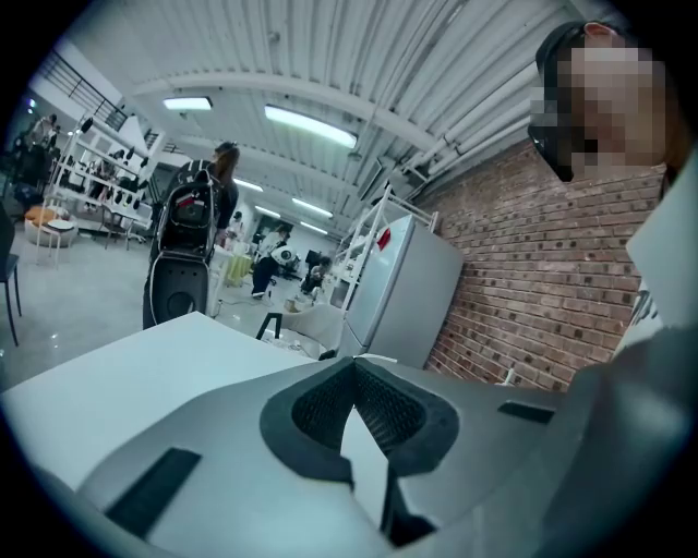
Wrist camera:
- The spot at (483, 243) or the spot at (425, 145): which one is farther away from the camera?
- the spot at (425, 145)
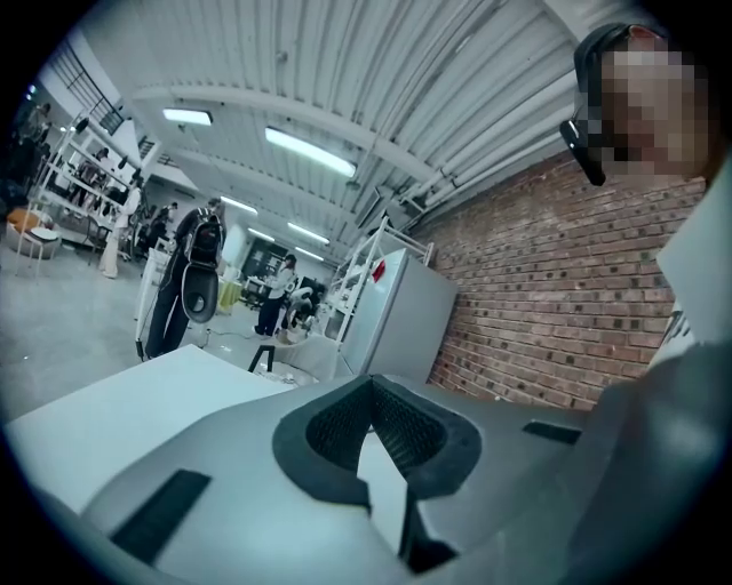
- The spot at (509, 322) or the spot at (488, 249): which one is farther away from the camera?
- the spot at (488, 249)
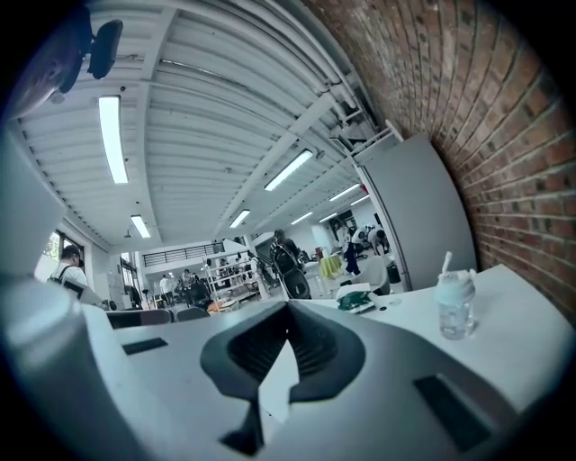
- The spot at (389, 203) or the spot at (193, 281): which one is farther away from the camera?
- the spot at (193, 281)
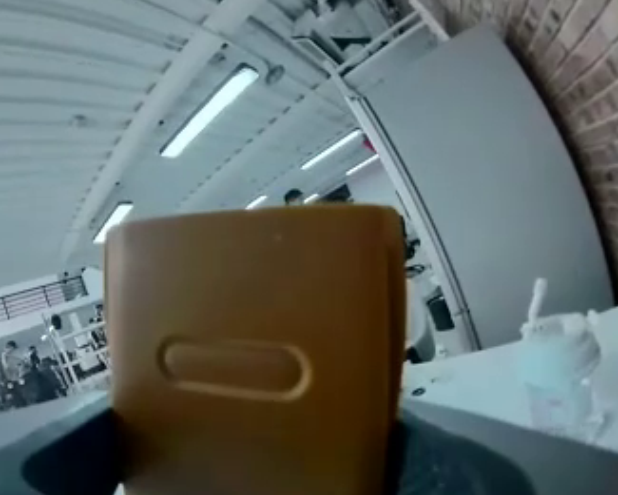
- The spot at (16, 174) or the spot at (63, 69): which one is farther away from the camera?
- the spot at (16, 174)
